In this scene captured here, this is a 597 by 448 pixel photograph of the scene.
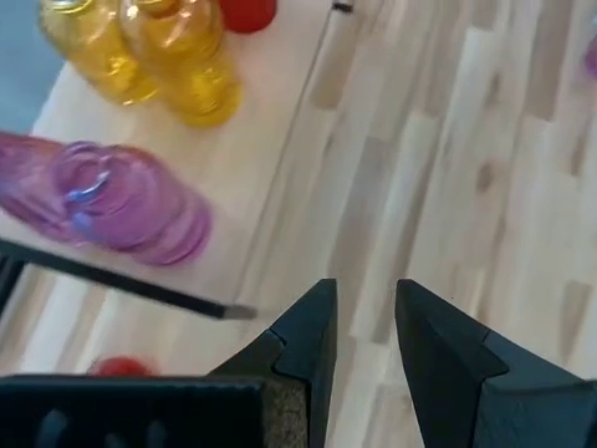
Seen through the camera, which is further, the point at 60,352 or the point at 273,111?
the point at 60,352

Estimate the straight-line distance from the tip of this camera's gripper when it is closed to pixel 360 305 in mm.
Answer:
346

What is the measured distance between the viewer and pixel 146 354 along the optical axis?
1.445 feet

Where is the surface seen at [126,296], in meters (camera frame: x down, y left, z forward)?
(0.079, 0.186, 0.454)

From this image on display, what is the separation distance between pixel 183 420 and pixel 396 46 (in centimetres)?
55.1

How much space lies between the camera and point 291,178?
47.7cm

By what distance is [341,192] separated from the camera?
0.471 meters

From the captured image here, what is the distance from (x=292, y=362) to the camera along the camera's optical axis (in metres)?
0.063

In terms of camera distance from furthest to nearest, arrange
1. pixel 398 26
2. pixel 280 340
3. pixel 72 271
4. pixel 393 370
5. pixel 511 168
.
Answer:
pixel 398 26, pixel 511 168, pixel 393 370, pixel 72 271, pixel 280 340

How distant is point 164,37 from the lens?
0.800 ft

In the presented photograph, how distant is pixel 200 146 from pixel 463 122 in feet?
1.074

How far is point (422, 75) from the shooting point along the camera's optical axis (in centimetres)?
50.0

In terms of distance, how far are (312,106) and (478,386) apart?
1.540 ft

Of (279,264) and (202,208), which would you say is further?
(279,264)

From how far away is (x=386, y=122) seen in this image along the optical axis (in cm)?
48.8

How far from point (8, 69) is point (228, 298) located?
1.591 m

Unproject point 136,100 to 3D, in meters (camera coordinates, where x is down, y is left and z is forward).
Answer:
(-0.100, 0.131, 0.339)

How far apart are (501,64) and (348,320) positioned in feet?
1.251

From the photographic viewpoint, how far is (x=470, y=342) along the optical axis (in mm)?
67

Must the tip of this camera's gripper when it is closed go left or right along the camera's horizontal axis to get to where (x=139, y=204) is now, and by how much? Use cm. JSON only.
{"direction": "left", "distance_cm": 10.4}

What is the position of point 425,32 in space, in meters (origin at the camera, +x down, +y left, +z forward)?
(-0.250, -0.167, 0.513)

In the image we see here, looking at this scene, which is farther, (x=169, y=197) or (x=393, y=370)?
(x=393, y=370)

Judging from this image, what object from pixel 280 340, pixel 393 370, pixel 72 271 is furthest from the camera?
pixel 393 370

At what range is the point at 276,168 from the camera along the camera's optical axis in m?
0.330

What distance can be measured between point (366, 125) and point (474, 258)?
20.4cm

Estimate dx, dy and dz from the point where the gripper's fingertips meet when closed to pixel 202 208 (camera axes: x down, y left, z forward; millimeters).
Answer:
(-31, 89, 190)

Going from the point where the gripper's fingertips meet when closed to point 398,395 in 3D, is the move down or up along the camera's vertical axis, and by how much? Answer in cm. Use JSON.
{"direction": "down", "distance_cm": 16.3}
